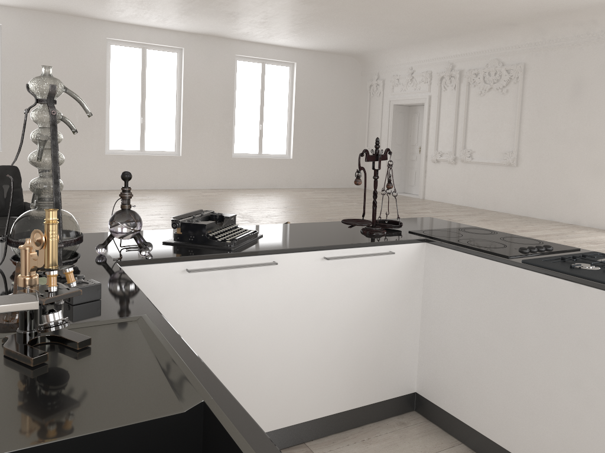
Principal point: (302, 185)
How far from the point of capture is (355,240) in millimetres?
2410

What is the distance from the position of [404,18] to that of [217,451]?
10367mm

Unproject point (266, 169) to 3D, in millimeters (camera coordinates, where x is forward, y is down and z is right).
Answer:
(14085, -411, -980)

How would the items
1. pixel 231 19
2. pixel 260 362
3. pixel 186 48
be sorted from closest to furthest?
pixel 260 362
pixel 231 19
pixel 186 48

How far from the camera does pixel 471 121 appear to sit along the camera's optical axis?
1183 centimetres

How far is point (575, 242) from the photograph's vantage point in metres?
7.82

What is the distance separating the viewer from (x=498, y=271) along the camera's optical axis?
219cm

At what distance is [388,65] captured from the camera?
14.3m

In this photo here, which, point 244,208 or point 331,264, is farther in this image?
point 244,208

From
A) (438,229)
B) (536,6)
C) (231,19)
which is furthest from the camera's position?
(231,19)

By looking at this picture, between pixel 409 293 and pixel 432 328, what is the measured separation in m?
0.20

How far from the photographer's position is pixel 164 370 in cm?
101

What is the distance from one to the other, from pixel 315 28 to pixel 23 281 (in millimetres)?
11132

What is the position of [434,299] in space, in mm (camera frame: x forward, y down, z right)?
(2508, 554, 634)

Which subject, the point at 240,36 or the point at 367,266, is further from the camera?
the point at 240,36

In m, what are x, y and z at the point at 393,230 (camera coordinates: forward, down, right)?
(2.74, 0.24, 0.48)

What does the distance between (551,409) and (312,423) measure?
99 centimetres

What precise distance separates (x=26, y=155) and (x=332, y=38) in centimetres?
738

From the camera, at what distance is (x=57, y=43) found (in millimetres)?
11282

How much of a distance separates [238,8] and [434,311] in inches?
344

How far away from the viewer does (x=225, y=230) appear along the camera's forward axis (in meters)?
2.30

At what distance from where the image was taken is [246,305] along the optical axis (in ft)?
6.89

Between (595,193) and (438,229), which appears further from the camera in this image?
(595,193)
